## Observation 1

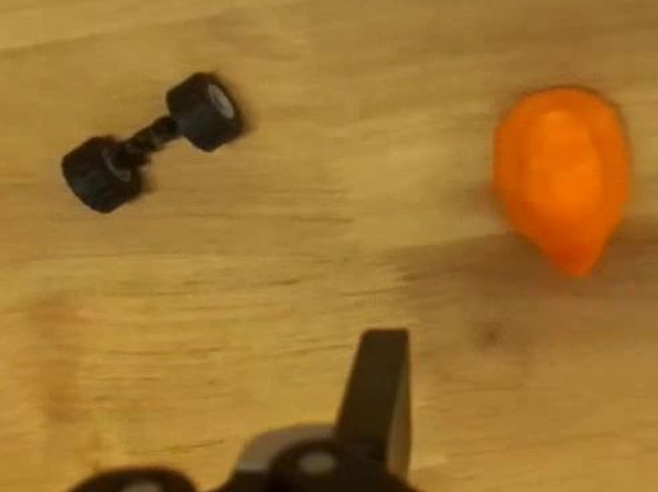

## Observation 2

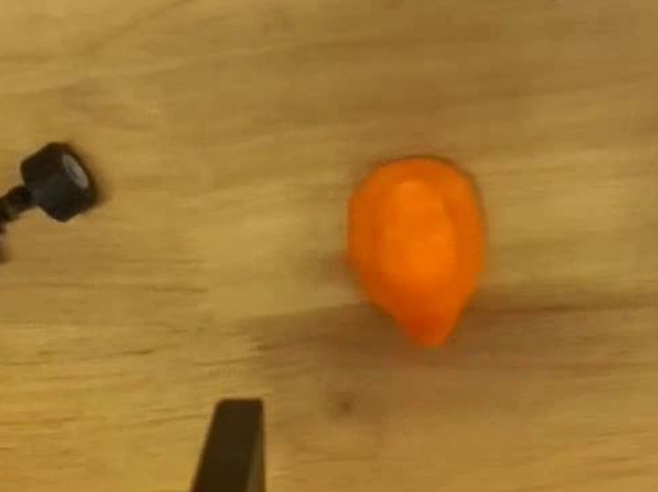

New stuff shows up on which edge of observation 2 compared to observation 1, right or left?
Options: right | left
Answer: right
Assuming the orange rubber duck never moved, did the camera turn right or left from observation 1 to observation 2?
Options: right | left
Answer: right
